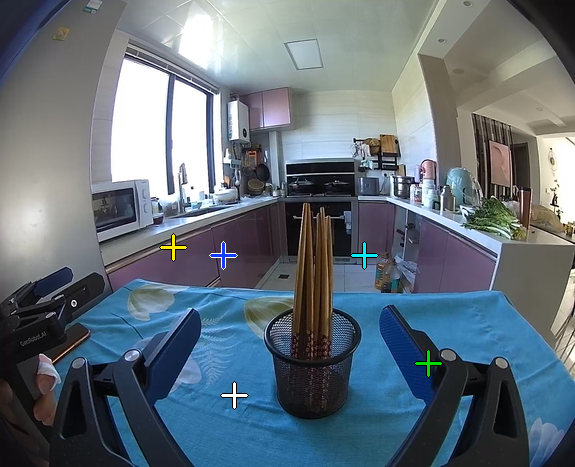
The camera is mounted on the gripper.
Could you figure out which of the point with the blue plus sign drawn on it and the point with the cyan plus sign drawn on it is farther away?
In terms of distance to the camera, between the point with the blue plus sign drawn on it and the point with the cyan plus sign drawn on it the larger belongs to the point with the cyan plus sign drawn on it.

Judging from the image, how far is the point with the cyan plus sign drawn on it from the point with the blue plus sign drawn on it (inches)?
The segment joining the point with the cyan plus sign drawn on it and the point with the blue plus sign drawn on it has a length of 65.9 inches.

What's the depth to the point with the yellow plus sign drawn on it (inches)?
Relative to the camera, the point with the yellow plus sign drawn on it sits at a depth of 34.9 inches.

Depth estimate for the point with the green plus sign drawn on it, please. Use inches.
The distance between the lens and the point with the green plus sign drawn on it is 2.5 inches.

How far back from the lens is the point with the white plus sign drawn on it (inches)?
The point with the white plus sign drawn on it appears at a camera distance of 8.3 inches.

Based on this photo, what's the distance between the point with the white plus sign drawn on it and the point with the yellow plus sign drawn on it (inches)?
Measured in 3D, the distance from the point with the white plus sign drawn on it to the point with the yellow plus sign drawn on it is 32.7 inches.

